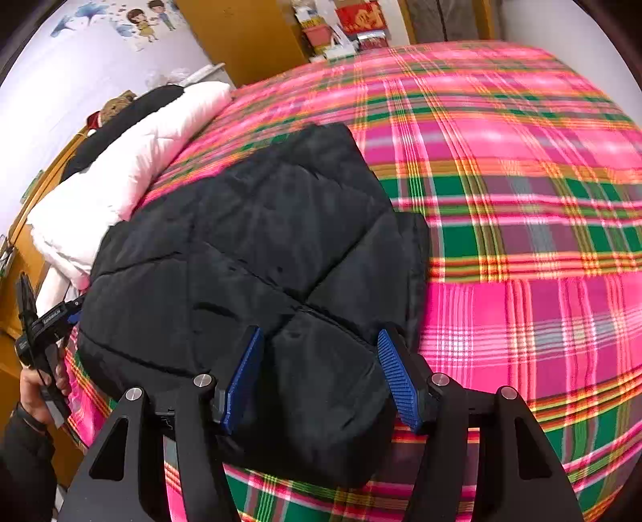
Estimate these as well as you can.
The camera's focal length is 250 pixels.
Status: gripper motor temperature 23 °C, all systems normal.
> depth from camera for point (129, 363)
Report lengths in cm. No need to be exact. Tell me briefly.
Roughly 14 centimetres.
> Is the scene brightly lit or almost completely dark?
Brightly lit
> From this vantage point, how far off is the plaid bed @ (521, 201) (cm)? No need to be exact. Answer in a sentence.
The depth is 19 centimetres.
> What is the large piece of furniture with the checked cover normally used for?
Sleeping or resting
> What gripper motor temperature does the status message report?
23 °C
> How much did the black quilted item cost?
The photo can't tell us what the black quilted item cost.
